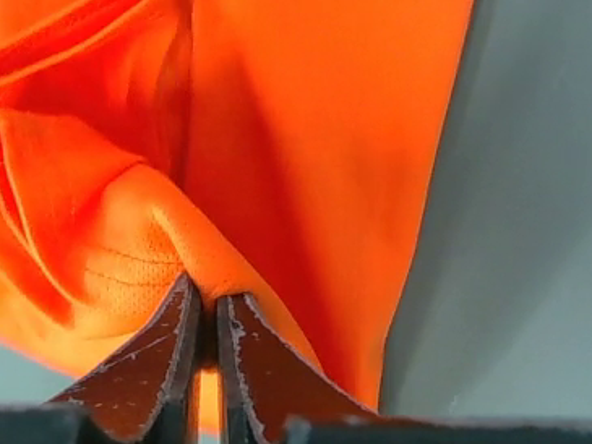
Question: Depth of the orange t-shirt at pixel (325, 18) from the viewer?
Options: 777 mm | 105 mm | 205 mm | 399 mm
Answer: 205 mm

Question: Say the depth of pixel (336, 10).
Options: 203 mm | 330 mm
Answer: 203 mm

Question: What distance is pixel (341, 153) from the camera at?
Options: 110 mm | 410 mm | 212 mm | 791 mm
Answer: 212 mm

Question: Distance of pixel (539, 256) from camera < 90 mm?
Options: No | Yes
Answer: No

